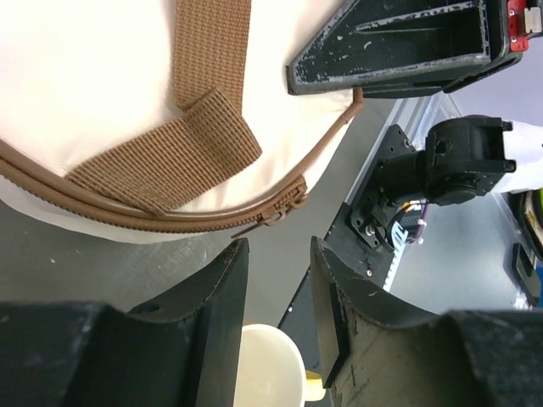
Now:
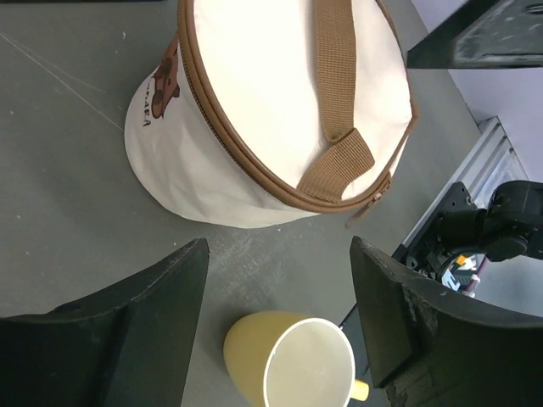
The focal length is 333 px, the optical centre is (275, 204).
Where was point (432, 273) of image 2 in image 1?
[379, 228]
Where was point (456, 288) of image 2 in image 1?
[404, 239]
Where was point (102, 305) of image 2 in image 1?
on the gripper
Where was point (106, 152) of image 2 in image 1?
out of view
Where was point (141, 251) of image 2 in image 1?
[1, 285]
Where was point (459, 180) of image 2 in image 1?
[394, 122]
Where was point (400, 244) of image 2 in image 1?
[343, 203]
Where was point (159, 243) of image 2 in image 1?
[29, 268]
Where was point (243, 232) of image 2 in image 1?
hidden
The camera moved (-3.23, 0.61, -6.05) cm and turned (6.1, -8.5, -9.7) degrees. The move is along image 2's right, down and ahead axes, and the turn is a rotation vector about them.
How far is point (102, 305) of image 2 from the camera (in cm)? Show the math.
In image 1: it moves with the camera, so can't triangulate
Depth: about 7.4 cm
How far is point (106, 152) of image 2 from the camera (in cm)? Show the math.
In image 1: out of view, so can't triangulate
Depth: about 28.3 cm
